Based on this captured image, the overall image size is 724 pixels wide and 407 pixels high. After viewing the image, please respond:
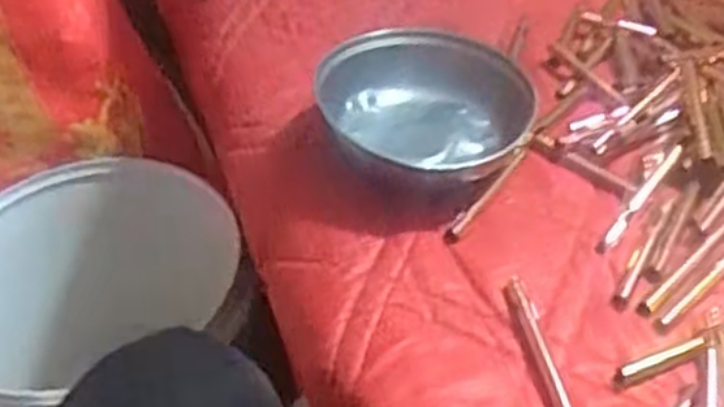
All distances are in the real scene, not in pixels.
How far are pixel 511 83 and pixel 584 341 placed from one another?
205mm

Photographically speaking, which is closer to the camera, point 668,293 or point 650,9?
point 668,293

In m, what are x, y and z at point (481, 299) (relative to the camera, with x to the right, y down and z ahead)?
(0.069, 0.055, 0.543)

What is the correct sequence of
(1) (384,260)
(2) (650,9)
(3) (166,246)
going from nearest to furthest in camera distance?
(1) (384,260) < (2) (650,9) < (3) (166,246)

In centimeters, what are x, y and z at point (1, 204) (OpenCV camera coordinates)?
(-33.8, 0.0, 90.2)

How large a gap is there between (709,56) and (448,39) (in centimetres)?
18.9

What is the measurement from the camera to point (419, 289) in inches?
21.61

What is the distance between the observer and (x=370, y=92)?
657mm

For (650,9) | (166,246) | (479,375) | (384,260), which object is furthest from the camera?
(166,246)

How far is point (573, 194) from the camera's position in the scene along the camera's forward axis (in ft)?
1.959

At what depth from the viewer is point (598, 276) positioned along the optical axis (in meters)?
0.549

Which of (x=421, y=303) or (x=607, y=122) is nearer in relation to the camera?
(x=421, y=303)

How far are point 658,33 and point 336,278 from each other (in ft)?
1.067

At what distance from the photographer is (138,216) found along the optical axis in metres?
0.939

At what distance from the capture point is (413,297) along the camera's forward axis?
545 millimetres

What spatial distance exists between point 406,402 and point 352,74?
0.831 ft

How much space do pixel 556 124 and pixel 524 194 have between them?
0.248ft

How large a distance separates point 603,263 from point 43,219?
1.907ft

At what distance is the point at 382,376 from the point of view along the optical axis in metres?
0.504

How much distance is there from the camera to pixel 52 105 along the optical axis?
0.903 m

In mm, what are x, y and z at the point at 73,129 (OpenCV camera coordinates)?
(-276, -72, 914)

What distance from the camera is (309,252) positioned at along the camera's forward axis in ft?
1.948
